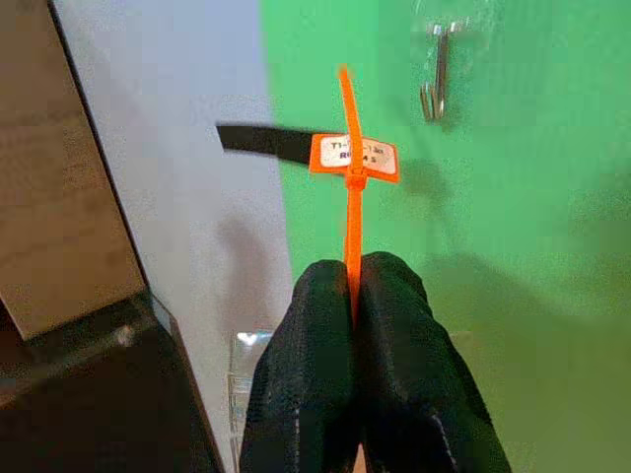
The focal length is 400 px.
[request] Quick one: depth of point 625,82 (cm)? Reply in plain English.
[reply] The camera's distance to point 625,82 comes out to 8.1 cm.
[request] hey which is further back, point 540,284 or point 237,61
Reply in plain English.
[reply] From the camera's viewpoint, the farther of point 540,284 and point 237,61 is point 237,61.
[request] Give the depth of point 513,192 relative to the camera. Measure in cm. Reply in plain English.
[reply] Point 513,192 has a depth from the camera of 10.4 cm.
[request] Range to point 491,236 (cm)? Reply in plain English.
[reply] The range from the camera to point 491,236 is 11.3 cm.
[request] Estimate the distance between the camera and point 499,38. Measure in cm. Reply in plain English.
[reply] Along the camera's viewing axis, point 499,38 is 9.6 cm out.
